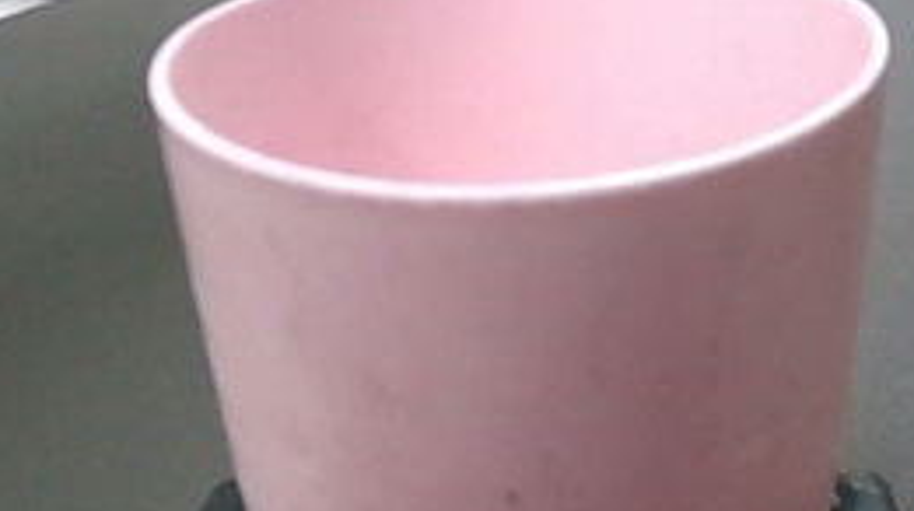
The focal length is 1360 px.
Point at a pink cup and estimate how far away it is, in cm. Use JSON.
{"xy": [520, 215], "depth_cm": 9.9}
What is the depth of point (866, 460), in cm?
20.6
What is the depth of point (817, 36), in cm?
14.4
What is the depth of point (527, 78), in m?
0.163
